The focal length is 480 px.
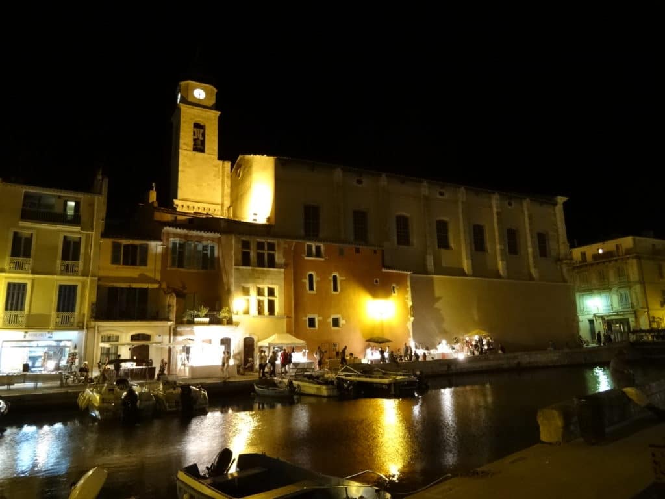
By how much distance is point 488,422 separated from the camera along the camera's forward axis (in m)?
16.3

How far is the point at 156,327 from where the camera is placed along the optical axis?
26.7 meters

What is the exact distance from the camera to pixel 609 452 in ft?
26.6

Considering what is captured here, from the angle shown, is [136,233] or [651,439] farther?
[136,233]

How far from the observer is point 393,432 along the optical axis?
14930 millimetres

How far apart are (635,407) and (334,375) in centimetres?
1666

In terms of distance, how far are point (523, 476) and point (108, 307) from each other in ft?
82.5

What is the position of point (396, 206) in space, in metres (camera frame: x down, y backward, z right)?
(-3.75, -41.34, 5.55)

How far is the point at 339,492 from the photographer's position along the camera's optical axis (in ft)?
21.4

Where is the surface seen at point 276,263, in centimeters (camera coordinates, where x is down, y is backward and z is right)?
(90, -3078, -359)

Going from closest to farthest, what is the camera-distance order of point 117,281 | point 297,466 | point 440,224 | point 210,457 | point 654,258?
point 297,466 < point 210,457 < point 117,281 < point 440,224 < point 654,258

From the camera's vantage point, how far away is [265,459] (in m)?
7.68

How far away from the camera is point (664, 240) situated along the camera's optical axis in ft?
184

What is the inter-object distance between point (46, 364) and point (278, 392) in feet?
42.0

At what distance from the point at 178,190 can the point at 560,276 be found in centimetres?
3813

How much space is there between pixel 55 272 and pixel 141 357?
6.53 meters

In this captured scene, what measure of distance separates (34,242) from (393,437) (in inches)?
880

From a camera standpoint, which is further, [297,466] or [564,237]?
[564,237]

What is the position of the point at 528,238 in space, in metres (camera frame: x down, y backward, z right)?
(-1.14, -47.66, 19.66)

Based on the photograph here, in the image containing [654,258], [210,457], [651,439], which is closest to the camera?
[651,439]

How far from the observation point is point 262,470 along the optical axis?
734cm

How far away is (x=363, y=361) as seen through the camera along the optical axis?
105 ft

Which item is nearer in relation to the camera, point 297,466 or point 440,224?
point 297,466
